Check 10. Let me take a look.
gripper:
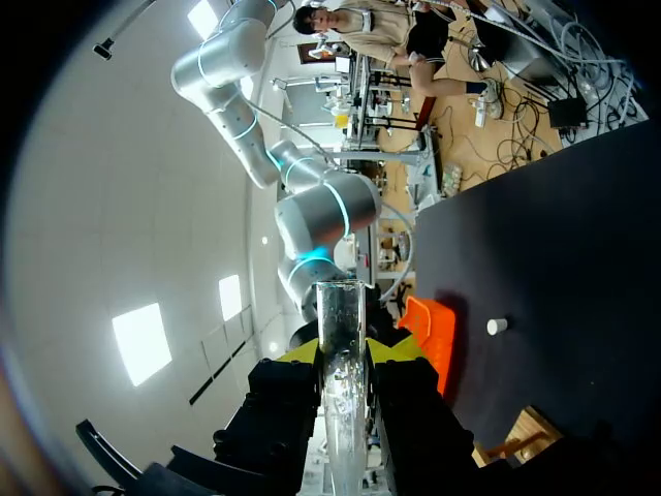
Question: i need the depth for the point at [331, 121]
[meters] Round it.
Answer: about 5.0 m

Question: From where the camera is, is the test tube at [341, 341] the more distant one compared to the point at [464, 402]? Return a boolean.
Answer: false

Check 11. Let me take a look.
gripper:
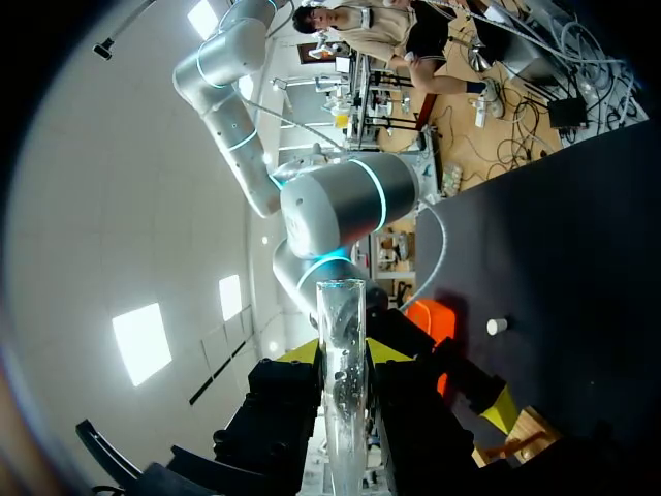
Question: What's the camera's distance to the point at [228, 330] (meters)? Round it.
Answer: about 2.8 m

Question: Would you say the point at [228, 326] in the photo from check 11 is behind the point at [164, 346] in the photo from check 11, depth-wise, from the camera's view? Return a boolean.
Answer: true

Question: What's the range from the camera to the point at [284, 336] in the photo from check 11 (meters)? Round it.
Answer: about 5.4 m

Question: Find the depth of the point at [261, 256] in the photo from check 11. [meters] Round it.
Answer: about 4.2 m

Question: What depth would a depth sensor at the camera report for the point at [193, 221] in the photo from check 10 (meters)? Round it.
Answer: about 2.1 m

